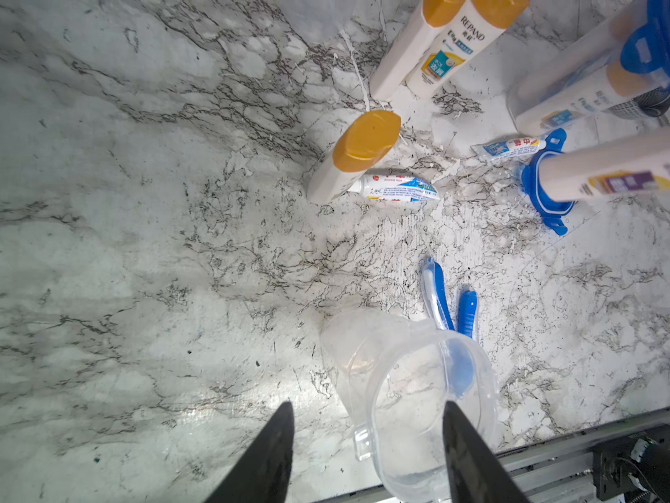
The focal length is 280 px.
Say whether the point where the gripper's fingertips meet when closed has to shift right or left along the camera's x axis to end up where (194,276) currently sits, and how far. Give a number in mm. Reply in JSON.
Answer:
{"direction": "left", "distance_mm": 118}

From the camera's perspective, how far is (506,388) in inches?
12.49

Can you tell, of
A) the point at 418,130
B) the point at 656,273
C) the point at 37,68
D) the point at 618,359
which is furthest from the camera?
the point at 656,273

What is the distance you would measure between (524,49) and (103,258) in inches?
18.94

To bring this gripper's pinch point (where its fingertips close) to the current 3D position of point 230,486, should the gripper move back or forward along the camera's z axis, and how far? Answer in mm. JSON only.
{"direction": "back", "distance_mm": 31}

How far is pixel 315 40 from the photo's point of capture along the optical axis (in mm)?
259

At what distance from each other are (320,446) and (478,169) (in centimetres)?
31.5

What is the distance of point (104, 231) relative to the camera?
0.711 ft

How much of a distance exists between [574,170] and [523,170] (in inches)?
2.08

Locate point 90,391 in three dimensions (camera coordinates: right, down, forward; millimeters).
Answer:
(-169, 92, 214)

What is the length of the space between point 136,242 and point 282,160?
12.4 centimetres

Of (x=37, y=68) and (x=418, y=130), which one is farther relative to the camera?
(x=418, y=130)

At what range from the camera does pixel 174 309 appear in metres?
0.23

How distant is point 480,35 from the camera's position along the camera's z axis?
0.675 feet

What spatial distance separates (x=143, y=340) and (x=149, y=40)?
8.16 inches

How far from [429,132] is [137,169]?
0.26 m

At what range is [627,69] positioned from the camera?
0.696ft

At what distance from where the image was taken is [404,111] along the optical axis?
28.4 cm

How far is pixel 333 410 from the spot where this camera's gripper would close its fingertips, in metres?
0.19

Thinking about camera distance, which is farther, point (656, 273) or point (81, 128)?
point (656, 273)

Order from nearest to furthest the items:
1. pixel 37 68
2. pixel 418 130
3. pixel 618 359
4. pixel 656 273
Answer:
pixel 37 68
pixel 418 130
pixel 618 359
pixel 656 273

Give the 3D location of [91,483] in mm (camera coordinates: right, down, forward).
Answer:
(-169, 152, 213)

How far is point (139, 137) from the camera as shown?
22.3 centimetres

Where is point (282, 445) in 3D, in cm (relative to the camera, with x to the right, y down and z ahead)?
(-1.4, 5.2, 8.2)

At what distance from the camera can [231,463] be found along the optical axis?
237 millimetres

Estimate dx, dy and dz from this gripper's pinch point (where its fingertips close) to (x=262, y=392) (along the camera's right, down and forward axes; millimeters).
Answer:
(-69, 60, 150)
